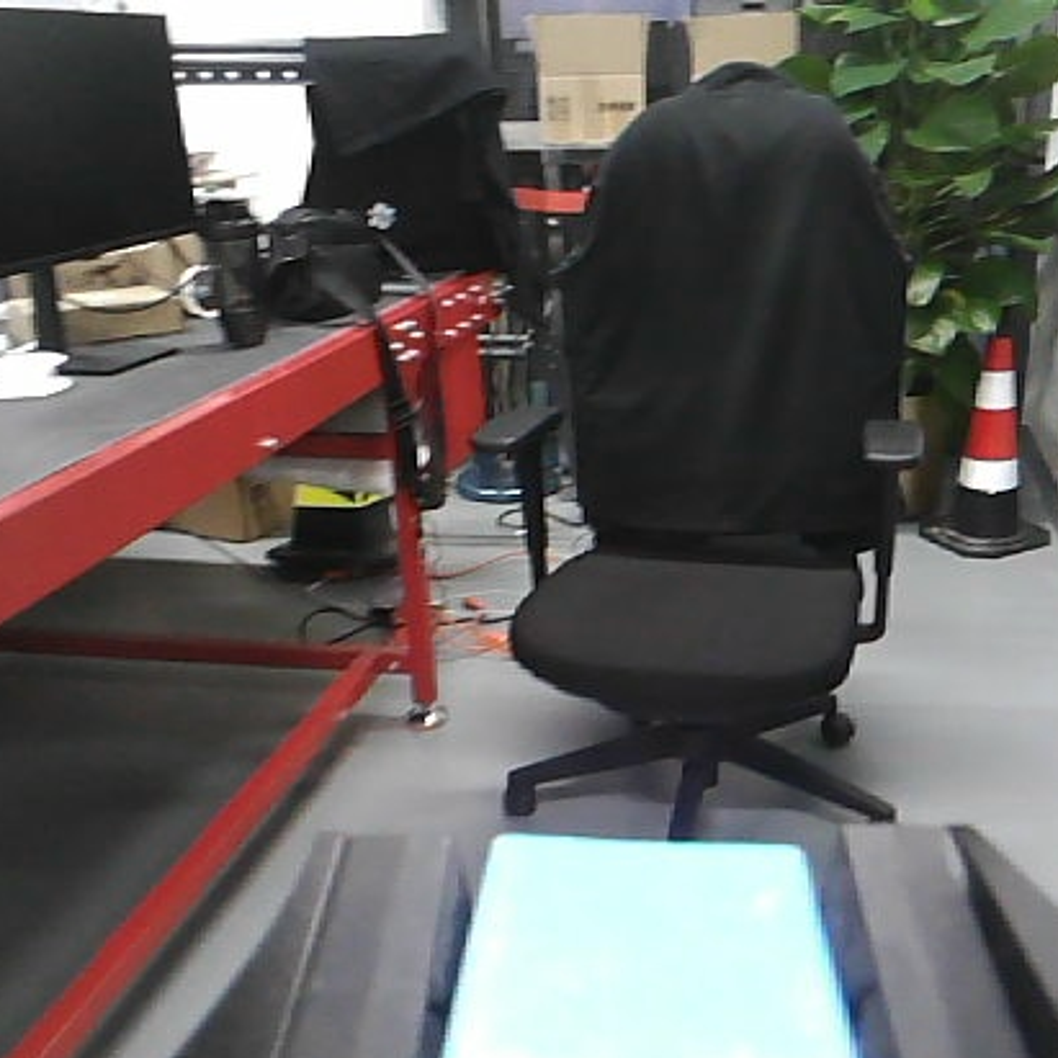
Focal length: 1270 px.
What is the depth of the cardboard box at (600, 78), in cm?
321.7
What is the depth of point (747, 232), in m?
1.916
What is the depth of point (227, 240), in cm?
181.6
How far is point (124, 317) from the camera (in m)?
1.943
